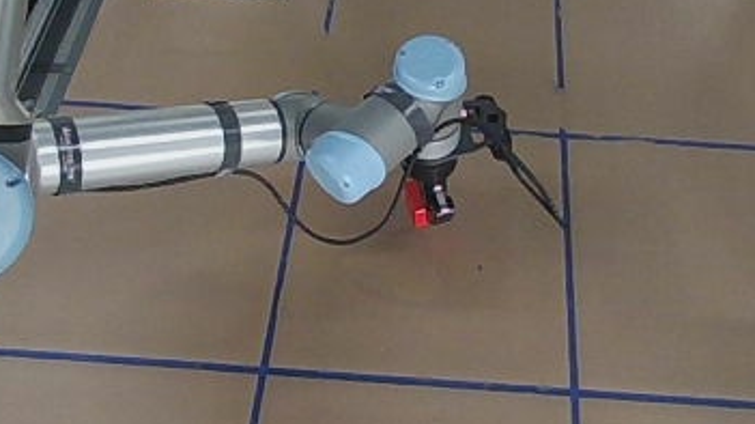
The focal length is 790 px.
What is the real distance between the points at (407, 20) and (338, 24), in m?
0.12
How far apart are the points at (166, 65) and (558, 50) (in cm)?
65.6
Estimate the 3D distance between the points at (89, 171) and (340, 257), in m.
0.43
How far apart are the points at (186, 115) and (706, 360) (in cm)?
72.1
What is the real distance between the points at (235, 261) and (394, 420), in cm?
31.6
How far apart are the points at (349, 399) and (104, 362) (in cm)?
32.3
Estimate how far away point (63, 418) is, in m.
0.99
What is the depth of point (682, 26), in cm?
137.2
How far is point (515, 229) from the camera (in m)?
1.15
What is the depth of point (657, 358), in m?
1.03
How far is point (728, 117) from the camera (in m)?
1.26
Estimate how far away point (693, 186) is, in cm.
118.6
